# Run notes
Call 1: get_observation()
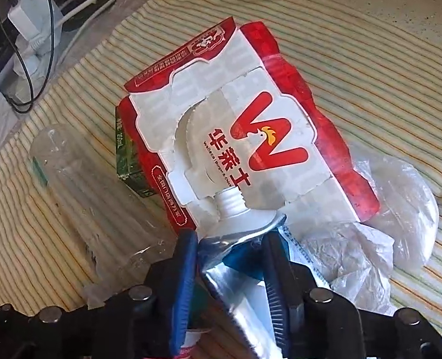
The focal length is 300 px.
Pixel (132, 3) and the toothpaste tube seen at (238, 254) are 36.6 centimetres apart.
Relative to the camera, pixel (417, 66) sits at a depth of 21.0 centimetres.
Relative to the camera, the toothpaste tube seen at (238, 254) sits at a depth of 11.9 centimetres.
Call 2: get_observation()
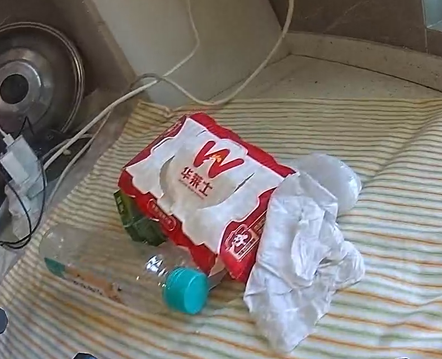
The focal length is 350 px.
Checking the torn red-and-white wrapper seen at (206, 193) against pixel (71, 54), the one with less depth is the torn red-and-white wrapper seen at (206, 193).
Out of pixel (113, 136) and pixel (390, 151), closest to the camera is pixel (390, 151).
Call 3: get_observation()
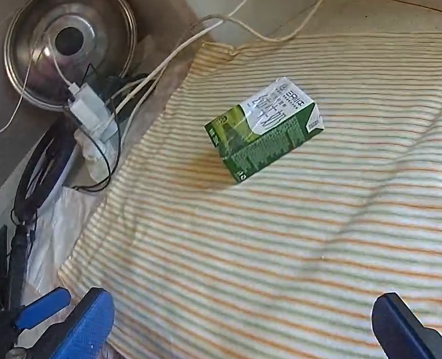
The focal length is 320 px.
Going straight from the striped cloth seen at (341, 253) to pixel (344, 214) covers 3.8 centimetres.
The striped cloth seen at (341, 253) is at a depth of 21.7 centimetres.
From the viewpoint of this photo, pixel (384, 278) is 18.8 centimetres away.
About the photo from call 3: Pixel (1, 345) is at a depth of 17.6 centimetres.
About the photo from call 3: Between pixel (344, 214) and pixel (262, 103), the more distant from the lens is pixel (262, 103).
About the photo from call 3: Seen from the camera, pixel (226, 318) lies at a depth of 23.9 centimetres.
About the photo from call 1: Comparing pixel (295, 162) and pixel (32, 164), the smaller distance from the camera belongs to pixel (295, 162).
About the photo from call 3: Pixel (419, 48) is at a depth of 31.2 centimetres.
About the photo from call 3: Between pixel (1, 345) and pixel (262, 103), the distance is 32.9 centimetres.
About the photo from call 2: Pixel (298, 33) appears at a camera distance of 56.9 centimetres.
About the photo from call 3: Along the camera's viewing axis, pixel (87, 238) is 39.3 centimetres out.
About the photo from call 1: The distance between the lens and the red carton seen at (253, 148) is 15.1 centimetres.
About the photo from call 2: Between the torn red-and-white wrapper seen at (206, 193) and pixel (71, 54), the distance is 57.9 centimetres.
